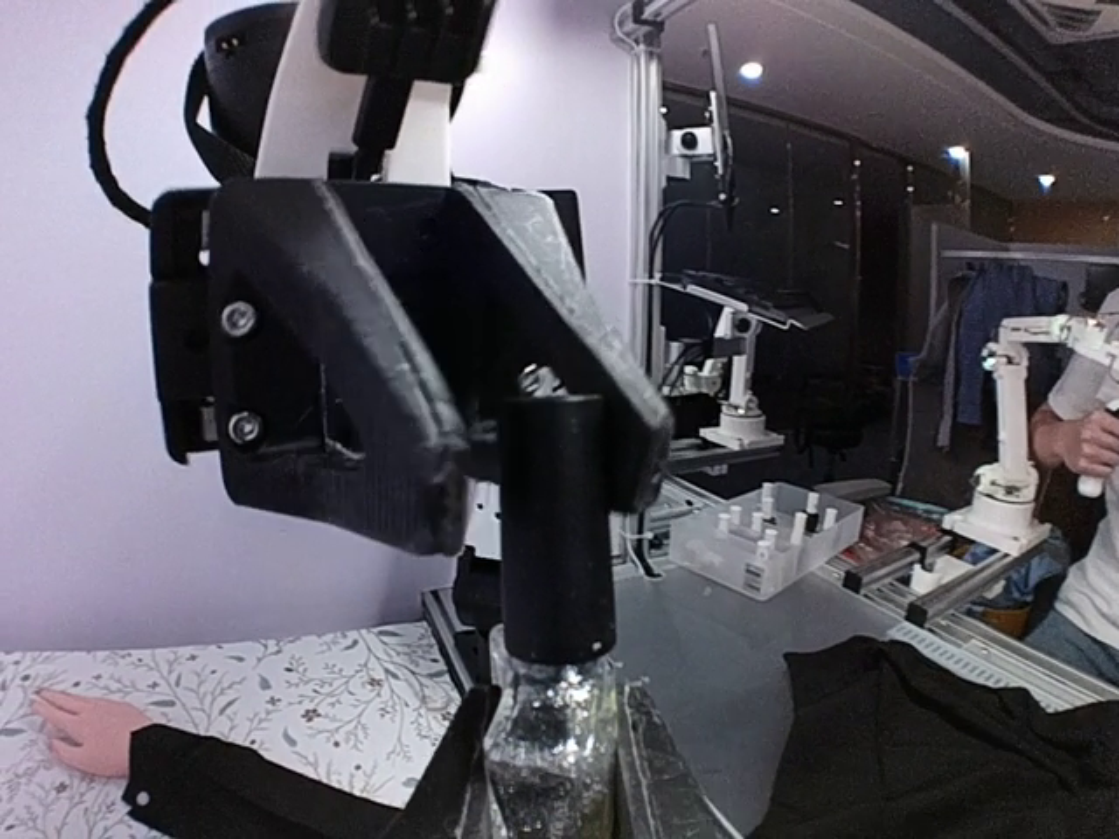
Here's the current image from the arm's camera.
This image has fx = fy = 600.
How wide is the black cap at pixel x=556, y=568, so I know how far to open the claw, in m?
Close to 0.014 m.
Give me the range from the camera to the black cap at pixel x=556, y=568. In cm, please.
Close to 7.3 cm.
